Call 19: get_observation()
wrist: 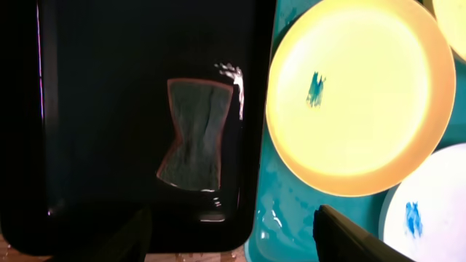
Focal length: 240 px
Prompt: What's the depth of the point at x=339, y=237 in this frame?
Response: 2.6 in.

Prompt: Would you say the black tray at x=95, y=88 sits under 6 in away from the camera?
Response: Nope.

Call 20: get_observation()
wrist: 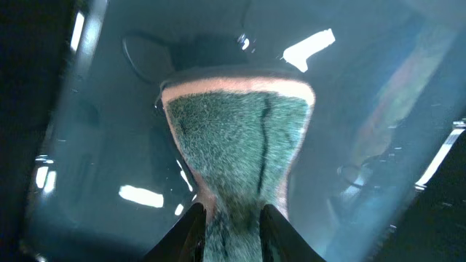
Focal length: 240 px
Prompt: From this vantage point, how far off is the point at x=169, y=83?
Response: 3.8 in.

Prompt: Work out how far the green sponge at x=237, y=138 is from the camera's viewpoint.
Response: 3.2 in.

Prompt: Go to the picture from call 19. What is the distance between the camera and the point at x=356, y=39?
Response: 8.5 in.

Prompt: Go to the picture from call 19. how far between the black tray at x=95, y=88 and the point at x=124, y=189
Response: 3.6 in.

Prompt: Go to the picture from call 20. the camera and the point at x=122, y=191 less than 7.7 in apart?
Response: Yep.

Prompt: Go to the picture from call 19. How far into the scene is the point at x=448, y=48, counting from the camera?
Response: 8.4 in.

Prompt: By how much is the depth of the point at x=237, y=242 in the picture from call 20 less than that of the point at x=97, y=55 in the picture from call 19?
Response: 3.9 in.

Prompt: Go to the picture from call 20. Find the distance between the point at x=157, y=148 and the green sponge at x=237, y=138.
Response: 1.6 in.

